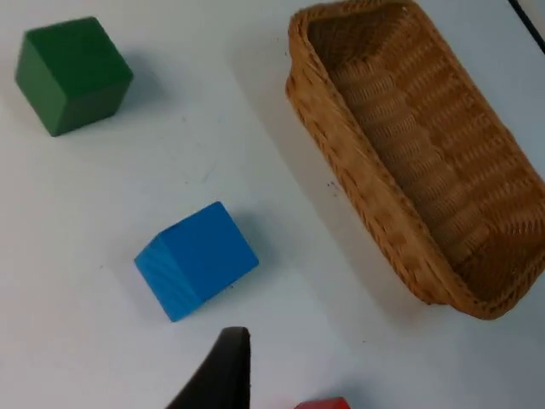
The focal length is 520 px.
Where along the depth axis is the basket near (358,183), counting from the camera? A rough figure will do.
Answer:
45 cm
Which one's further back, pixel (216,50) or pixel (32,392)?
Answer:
pixel (216,50)
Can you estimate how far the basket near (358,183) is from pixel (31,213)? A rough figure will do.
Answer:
25 cm
